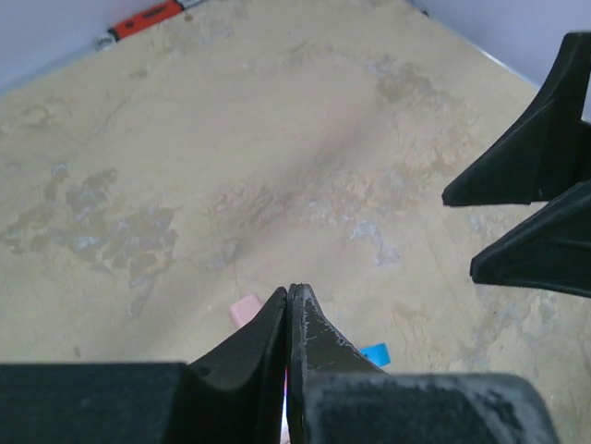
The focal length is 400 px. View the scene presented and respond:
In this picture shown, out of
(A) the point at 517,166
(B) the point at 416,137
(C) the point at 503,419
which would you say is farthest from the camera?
(B) the point at 416,137

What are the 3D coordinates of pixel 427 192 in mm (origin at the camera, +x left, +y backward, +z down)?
(-151, -448, -33)

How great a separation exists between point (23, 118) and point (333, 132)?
0.365 meters

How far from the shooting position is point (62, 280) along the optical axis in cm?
38.6

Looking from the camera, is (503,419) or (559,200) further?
(559,200)

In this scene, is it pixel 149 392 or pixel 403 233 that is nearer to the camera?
pixel 149 392

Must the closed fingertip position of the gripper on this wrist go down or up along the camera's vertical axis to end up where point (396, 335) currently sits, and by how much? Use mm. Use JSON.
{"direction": "down", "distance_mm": 82}

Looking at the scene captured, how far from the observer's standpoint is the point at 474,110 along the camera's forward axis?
20.17 inches

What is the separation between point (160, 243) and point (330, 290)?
0.582ft

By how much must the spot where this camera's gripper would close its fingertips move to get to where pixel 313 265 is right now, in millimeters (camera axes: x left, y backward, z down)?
(-19, -253, 19)

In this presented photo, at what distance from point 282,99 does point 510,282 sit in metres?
0.397

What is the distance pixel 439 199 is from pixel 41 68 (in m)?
0.531

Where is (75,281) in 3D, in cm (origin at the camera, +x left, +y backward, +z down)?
(20.9, -38.5, 5.7)

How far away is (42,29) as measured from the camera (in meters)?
0.516

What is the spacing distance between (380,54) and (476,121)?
0.540 ft

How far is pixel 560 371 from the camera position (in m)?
0.358

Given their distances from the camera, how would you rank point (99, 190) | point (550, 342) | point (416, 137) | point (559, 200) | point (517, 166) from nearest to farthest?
1. point (559, 200)
2. point (517, 166)
3. point (550, 342)
4. point (99, 190)
5. point (416, 137)

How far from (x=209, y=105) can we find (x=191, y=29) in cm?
14.9

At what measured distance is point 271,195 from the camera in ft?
1.438

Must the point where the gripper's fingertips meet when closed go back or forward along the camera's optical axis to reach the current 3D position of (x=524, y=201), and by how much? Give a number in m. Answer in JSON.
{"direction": "forward", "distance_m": 0.096}

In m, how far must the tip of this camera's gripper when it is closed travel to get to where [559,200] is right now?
0.114

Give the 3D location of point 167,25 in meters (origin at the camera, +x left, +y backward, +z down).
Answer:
(0.179, -0.566, -0.276)

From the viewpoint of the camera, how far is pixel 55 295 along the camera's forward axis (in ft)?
1.242

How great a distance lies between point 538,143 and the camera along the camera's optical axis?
0.228 m

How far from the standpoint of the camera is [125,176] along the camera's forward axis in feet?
1.457

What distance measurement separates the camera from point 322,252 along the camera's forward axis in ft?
1.340
